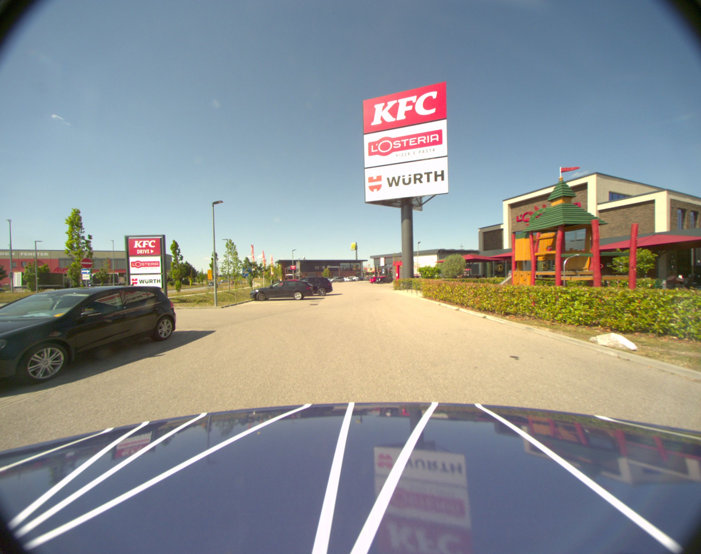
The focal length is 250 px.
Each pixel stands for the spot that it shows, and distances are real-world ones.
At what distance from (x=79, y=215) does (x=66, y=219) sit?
0.77 meters

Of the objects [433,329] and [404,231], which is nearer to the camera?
[433,329]

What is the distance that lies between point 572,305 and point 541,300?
723 millimetres

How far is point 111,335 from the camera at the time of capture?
16.6ft

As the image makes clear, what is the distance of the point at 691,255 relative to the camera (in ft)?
43.2

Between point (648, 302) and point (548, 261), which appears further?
point (548, 261)

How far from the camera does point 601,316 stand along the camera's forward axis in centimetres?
632

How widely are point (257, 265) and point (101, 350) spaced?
2692 cm

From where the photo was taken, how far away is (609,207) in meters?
19.7

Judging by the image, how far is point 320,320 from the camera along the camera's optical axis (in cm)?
968

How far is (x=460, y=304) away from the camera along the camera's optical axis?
1052 cm

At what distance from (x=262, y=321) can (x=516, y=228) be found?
28.2m

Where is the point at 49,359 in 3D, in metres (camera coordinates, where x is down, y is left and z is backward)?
(1.31, 4.96, -4.03)

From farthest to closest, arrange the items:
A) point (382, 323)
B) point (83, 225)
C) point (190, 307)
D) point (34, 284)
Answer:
1. point (34, 284)
2. point (83, 225)
3. point (190, 307)
4. point (382, 323)

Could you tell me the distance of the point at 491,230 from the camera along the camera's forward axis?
29379 millimetres

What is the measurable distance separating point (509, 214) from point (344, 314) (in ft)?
83.8

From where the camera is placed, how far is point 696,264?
13.0 m

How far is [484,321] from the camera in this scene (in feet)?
27.0

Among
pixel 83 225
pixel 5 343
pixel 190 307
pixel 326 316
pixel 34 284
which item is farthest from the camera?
pixel 34 284

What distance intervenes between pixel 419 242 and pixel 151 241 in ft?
95.4

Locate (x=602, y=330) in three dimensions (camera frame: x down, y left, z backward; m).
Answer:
(1.26, -6.25, -6.13)

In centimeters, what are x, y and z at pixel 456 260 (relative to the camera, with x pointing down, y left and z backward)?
(-134, -723, -1707)
